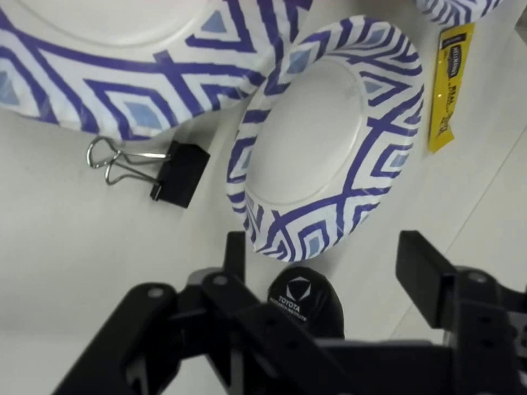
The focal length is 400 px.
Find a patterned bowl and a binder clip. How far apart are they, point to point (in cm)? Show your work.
Patterned bowl: pixel (330, 125), depth ≈ 26.9 cm
Binder clip: pixel (186, 158), depth ≈ 20.3 cm
Difference across the image ≈ 9.0 cm
Depth difference = 26.9 - 20.3 = 6.6 cm
Straight-line distance = sqrt(difference across the image^2 + depth difference^2) = sqrt(9.0^2 + 6.6^2) = 11.2 cm
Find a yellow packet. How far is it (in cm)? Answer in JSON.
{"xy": [454, 43], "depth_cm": 30.4}
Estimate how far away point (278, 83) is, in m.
0.18
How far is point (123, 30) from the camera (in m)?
0.17
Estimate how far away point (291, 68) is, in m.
0.18
